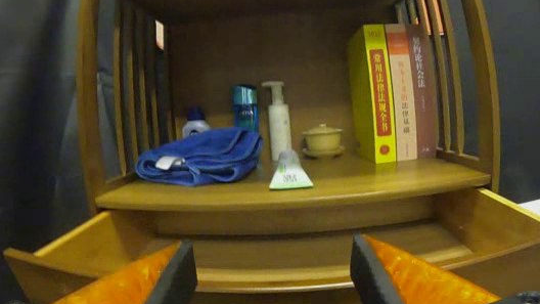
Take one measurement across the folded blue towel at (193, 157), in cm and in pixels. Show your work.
Physical size ≈ 20.6 cm
Opposite edges: (136, 164), (259, 151)
Size in pixels = √((259 - 136)² + (164 - 151)²) = 124 px
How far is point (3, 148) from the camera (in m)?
0.69
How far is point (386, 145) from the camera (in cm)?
56.4
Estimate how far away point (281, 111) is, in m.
0.69
